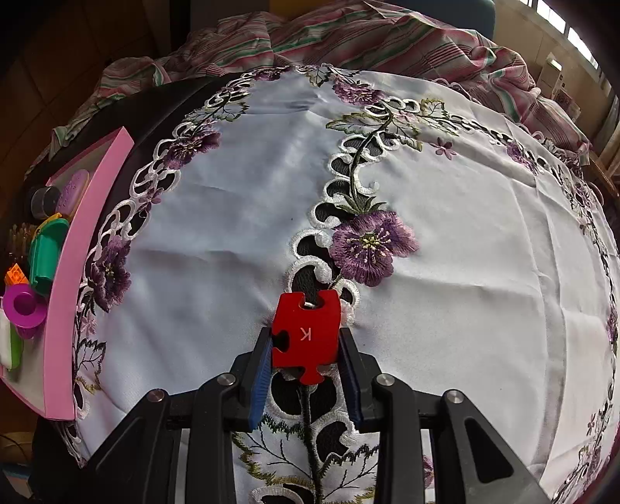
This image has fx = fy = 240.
In terms of depth, which comes first from the camera: pixel <248, 158> or pixel <227, 330>? -> Pixel <227, 330>
Say the depth of pixel <353, 359>. Round it. Spell it out. -> Nine centimetres
Depth of pixel <169, 323> from the viewer? Round it. Spell it out. -> Thirteen centimetres
Distance between pixel <169, 323> and pixel <353, 359> please
Round it. Spell it out. -> Eleven centimetres
Does pixel <447, 149> lie farther from the camera than pixel <208, 105>? True or false? -> False
